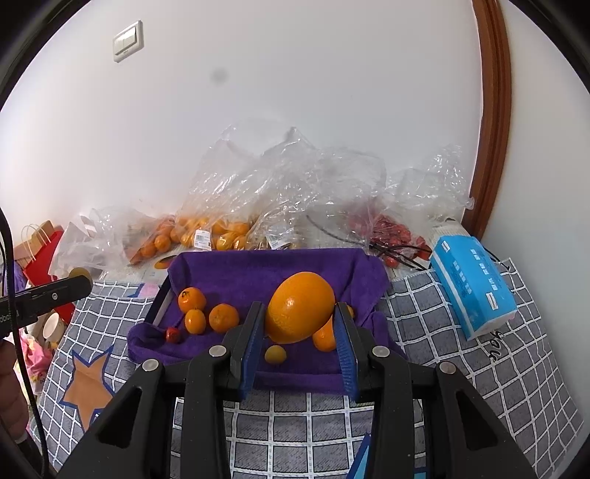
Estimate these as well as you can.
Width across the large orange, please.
Roughly 0.041 m.
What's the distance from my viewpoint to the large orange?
Roughly 0.105 m.
